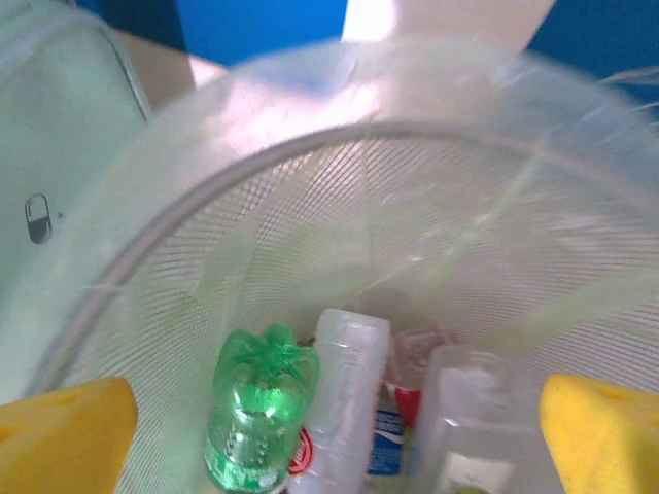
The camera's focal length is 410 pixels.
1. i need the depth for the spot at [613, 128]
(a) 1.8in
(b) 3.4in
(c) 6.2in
c
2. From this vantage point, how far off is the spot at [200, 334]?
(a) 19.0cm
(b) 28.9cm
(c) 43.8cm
a
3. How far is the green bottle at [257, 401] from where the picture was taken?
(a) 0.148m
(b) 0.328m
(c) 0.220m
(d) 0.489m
c
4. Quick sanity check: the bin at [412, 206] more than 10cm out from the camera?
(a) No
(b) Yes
b
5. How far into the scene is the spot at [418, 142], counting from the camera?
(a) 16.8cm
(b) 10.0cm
a
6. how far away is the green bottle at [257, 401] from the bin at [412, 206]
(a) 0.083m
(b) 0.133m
b
